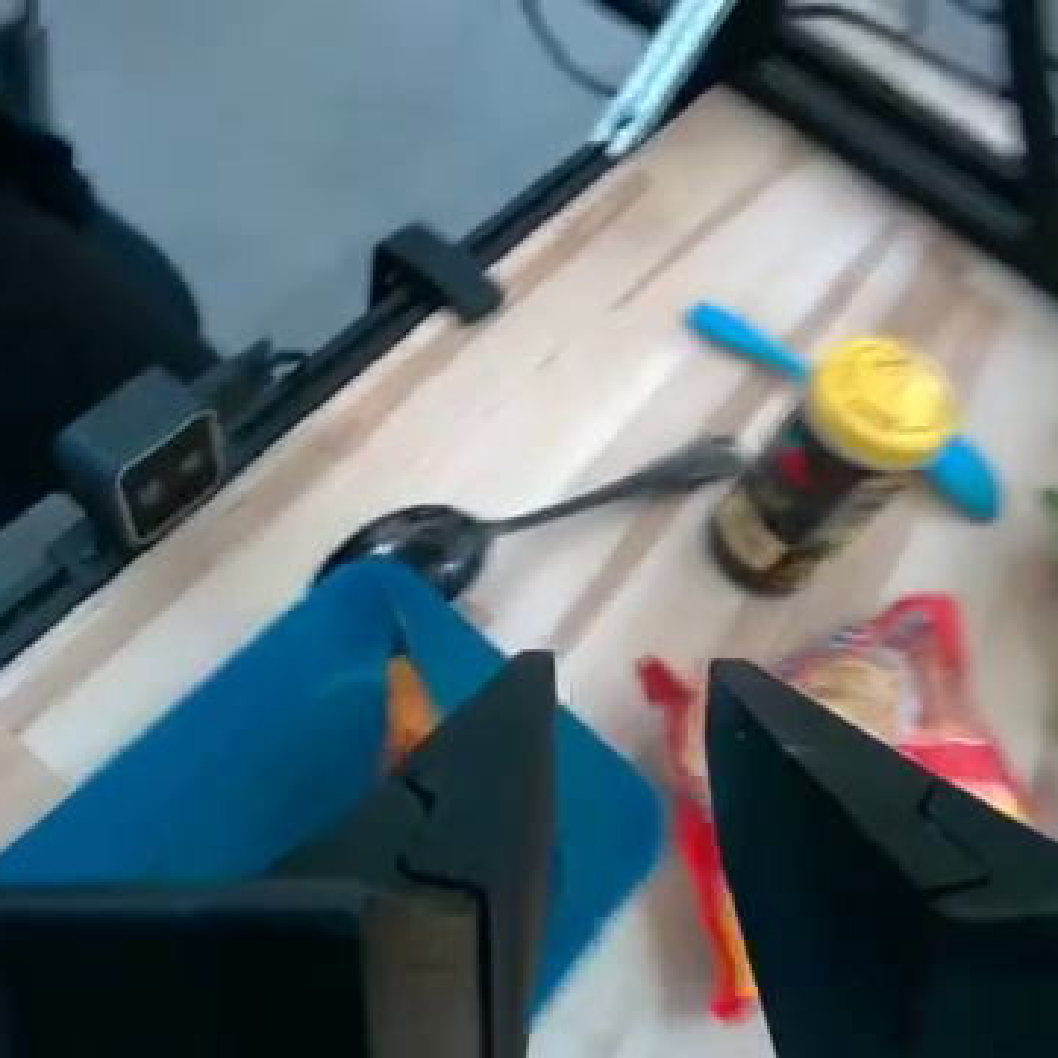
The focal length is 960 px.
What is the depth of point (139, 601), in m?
0.336
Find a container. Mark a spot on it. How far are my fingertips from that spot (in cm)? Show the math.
Where the fingertips would meet: at (640, 695), depth ≈ 10.9 cm
Container: at (871, 427), depth ≈ 31.2 cm
Forward = object depth − fingertip depth = 31.2 − 10.9 = 20.3 cm
Right of the fingertips ≈ 9.6 cm
Down from the fingertips ≈ -5.3 cm
Total distance = √(forward² + right² + down²) = √(20.3² + 9.6² + (-5.3)²) = 23.1 cm
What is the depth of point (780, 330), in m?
0.483
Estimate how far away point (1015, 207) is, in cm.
55.0
